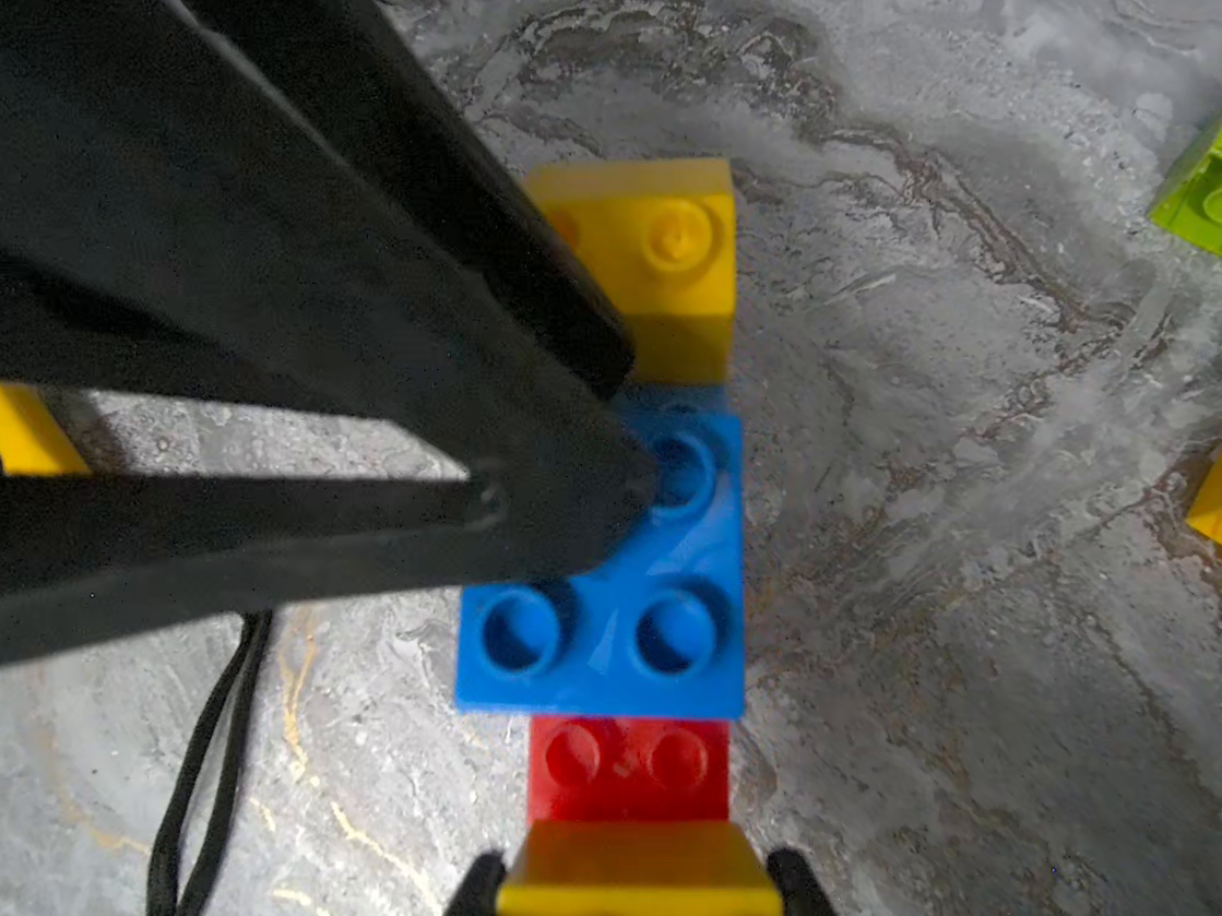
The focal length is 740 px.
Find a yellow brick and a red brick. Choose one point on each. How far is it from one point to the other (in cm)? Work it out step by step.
Yellow brick: at (641, 913), depth ~ 8.1 cm
Red brick: at (604, 766), depth ~ 9.9 cm
Difference in the image plane ~ 1.0 cm
Depth difference = 9.9 - 8.1 = 1.8 cm
Straight-line distance = sqrt(difference in the image plane**2 + depth difference**2) = sqrt(1.0**2 + 1.8**2) = 2.1 cm
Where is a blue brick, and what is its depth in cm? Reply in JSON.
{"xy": [626, 640], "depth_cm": 7.8}
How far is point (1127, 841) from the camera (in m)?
0.191
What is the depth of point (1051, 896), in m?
0.189
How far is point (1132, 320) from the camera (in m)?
0.223
